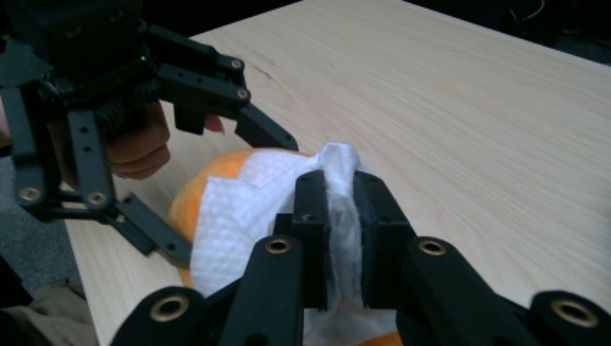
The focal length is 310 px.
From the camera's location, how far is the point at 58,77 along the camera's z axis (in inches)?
5.64

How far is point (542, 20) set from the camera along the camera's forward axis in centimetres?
130.7

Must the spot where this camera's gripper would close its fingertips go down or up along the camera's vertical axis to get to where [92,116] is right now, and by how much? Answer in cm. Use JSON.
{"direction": "up", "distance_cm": 3.3}

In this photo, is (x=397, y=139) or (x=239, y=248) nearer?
(x=239, y=248)

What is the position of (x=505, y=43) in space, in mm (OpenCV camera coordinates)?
(287, -185, 445)

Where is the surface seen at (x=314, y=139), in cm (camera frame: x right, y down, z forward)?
(1.0, -3.5, 32.3)

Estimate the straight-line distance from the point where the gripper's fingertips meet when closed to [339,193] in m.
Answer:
0.02

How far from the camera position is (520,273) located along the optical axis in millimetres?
217

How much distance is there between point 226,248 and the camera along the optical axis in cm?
10.4

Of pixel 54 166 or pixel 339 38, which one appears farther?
pixel 339 38

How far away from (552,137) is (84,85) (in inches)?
15.20

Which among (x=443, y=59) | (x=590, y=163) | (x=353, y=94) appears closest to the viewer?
(x=590, y=163)

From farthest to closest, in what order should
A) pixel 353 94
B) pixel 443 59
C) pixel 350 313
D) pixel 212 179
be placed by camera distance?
pixel 443 59 > pixel 353 94 > pixel 212 179 > pixel 350 313

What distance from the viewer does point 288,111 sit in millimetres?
357

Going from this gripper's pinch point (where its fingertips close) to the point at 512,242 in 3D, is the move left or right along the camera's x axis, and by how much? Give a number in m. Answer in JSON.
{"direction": "right", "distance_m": 0.146}

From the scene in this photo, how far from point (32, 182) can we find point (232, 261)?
92 mm

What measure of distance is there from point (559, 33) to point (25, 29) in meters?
1.75

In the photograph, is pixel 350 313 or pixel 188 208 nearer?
pixel 350 313

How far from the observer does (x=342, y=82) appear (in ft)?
1.29

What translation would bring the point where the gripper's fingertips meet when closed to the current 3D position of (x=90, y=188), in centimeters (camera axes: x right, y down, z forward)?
(-10.0, 0.0, 2.0)

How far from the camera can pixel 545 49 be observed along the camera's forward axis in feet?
1.41

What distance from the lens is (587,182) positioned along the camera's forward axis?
26.9 centimetres

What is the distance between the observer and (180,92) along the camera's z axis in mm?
172

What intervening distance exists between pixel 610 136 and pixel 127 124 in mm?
424

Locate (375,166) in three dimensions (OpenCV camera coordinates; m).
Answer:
(0.066, -0.006, 0.292)

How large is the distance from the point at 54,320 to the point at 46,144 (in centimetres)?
25.3

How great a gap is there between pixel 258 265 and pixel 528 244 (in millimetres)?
246
